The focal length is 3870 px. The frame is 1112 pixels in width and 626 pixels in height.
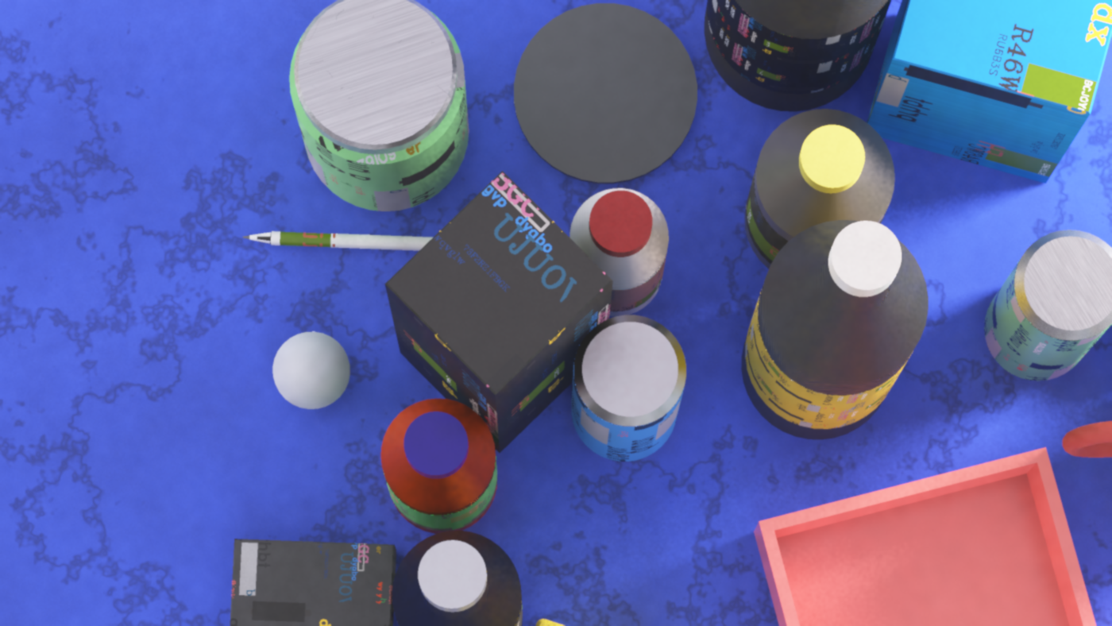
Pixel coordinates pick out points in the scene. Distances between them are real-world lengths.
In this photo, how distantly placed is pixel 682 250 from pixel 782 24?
193mm

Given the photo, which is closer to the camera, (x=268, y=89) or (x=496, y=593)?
(x=496, y=593)

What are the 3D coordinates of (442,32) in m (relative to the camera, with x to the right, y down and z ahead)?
(-0.054, -0.132, 1.830)

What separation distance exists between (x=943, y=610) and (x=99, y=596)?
420 millimetres

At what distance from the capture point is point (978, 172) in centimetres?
196.4

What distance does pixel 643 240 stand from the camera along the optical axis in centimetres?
182.7

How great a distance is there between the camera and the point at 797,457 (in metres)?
1.94

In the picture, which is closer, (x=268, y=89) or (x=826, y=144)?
(x=826, y=144)

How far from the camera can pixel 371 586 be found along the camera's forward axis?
1.90 metres

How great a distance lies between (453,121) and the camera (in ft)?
6.06

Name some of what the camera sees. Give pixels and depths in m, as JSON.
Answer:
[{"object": "box", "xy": [498, 308], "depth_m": 1.749}, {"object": "can", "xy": [1052, 306], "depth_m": 1.816}]

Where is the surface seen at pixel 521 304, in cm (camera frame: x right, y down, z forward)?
(-1.6, -0.4, 174.9)

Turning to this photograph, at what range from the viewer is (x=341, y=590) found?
1900 millimetres

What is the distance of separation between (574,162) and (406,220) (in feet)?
0.30

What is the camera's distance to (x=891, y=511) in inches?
76.04

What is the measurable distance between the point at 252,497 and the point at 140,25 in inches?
9.85

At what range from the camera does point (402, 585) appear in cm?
177.5
